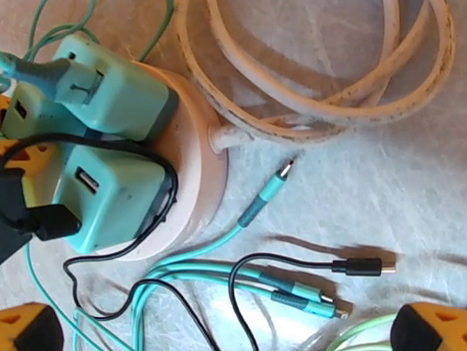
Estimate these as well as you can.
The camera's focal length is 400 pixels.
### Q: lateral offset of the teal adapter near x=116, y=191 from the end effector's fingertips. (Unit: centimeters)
left by 4

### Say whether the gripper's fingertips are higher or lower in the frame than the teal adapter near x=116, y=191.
lower

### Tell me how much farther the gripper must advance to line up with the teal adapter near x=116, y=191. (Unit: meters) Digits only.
0.05

